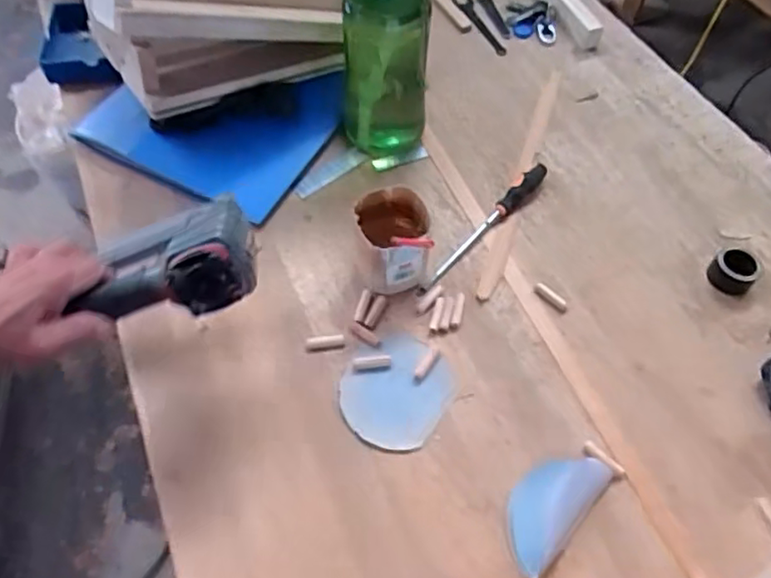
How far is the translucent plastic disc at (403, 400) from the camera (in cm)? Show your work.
Edge pixels: (395, 335), (395, 452)
Real span across the line of sight ≈ 11.8 cm
Span in pixels = 452 − 335 = 117 px
Focal length ≈ 640 px
Distance = focal length × real span ÷ span in pixels = 640 × 11.8 ÷ 117 = 64.5 cm
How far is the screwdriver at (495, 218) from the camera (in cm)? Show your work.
Edge pixels: (422, 290), (546, 167)
Real span across the line of sight ≈ 20.5 cm
Span in pixels = √((546 − 422)² + (290 − 167)²) = 175 px
Distance = focal length × real span ÷ span in pixels = 640 × 20.5 ÷ 175 = 75.0 cm
